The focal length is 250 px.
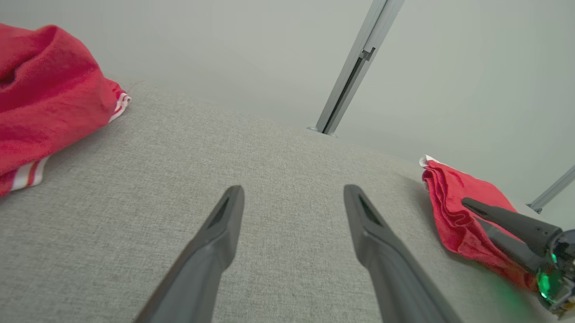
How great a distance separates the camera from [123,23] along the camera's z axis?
23.84 inches

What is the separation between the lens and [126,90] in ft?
1.096

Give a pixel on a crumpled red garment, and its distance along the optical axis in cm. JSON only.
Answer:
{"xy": [23, 107], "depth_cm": 16.4}

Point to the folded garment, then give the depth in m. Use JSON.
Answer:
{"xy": [453, 219], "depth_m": 0.266}

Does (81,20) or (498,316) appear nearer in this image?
(498,316)

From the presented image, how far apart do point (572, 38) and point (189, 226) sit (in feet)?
3.455

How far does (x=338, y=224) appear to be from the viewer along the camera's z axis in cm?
23.7

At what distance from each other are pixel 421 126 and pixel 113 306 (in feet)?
2.814

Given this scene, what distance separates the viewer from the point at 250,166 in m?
0.270

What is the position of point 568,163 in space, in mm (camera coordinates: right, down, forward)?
(1075, 2, 869)

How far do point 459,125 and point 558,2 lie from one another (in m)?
0.385

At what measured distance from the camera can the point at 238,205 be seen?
9.6 cm

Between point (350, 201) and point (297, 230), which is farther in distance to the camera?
point (297, 230)

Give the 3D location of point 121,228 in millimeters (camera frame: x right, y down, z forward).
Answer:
(-111, 45, 169)

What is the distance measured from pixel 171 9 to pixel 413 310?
723 mm

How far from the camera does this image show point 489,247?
24.4 cm

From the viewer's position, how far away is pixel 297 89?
71.1 cm

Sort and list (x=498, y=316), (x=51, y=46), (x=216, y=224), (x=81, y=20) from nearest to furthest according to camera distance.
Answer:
(x=216, y=224)
(x=51, y=46)
(x=498, y=316)
(x=81, y=20)

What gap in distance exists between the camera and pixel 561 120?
2.532ft
